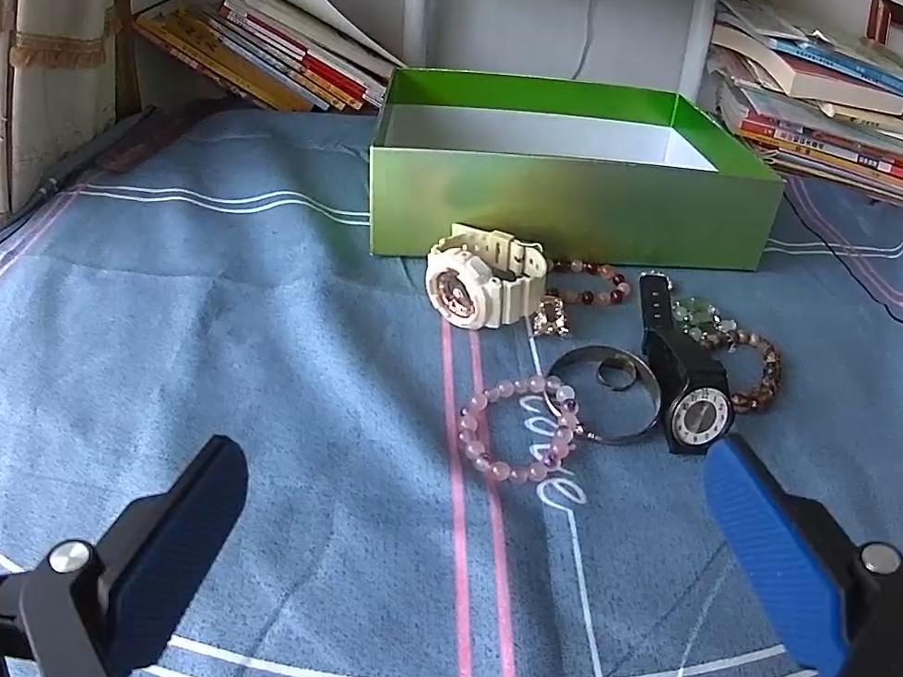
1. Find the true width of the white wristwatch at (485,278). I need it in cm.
6.2 cm.
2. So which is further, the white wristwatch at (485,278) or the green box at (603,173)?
The green box.
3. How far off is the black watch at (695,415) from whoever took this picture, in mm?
232 mm.
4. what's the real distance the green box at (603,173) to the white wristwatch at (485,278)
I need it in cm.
10.6 cm.
